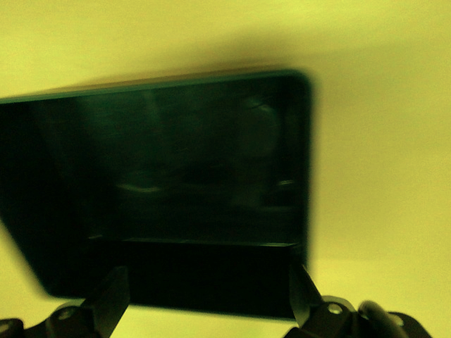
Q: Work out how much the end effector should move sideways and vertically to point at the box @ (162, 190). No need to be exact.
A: Left 7 cm / up 1 cm.
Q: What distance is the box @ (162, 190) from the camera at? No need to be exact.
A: 35 cm.
